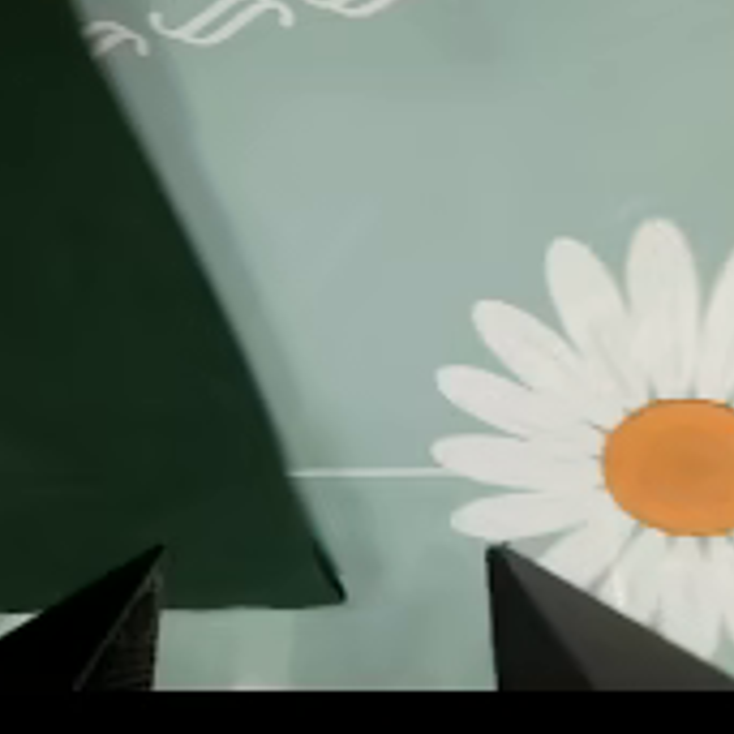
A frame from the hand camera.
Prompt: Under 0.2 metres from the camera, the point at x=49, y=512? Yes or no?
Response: No.

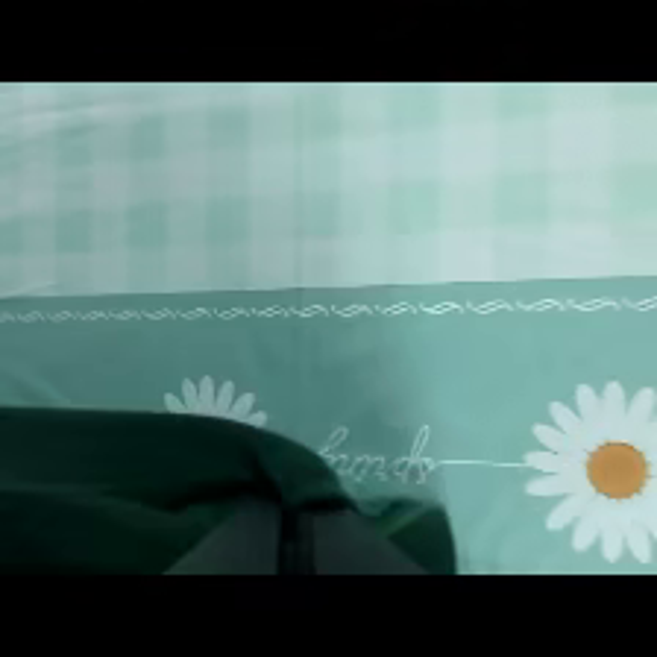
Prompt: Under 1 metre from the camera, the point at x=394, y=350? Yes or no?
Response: Yes.

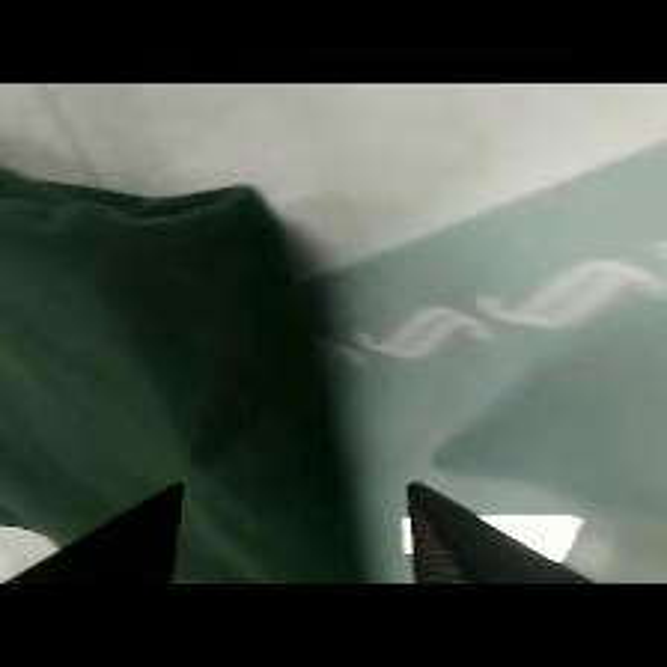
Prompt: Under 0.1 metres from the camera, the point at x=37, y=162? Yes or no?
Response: No.

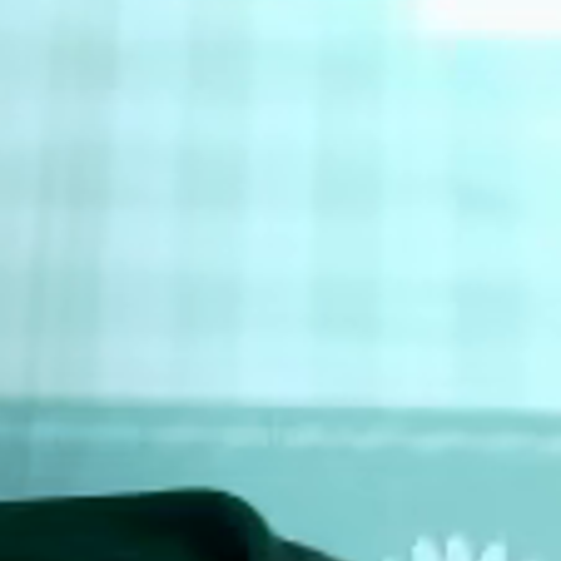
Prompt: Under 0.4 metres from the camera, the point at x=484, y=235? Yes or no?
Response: No.

